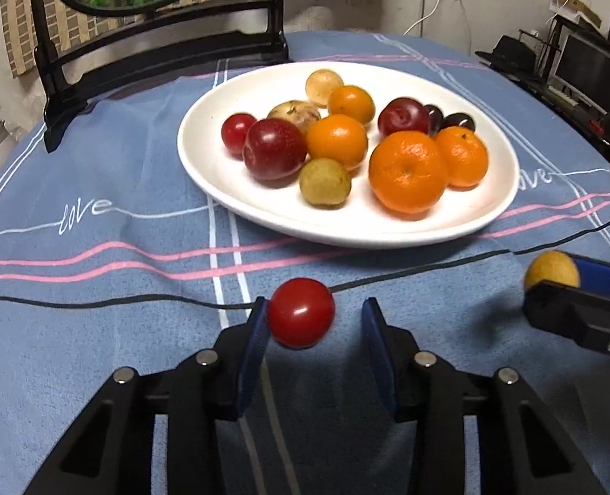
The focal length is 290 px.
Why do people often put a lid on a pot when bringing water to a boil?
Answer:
A lid traps heat so the water boils faster.
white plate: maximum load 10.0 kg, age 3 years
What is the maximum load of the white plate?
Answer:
10.0 kg
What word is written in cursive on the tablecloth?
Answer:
The word "love" is written on the tablecloth.
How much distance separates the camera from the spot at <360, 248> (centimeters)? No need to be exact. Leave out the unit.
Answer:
15
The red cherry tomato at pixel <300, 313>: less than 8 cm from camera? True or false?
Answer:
False.
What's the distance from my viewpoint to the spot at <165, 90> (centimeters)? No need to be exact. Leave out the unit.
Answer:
30
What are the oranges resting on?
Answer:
The oranges are resting on the white plate.
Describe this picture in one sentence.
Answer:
A black gripper reaches toward a small red round fruit on a blue tablecloth, with a white plate of assorted fruit behind it and another dark gripper holding a yellowish fruit at the right.
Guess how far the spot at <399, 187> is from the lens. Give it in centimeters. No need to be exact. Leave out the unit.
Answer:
14
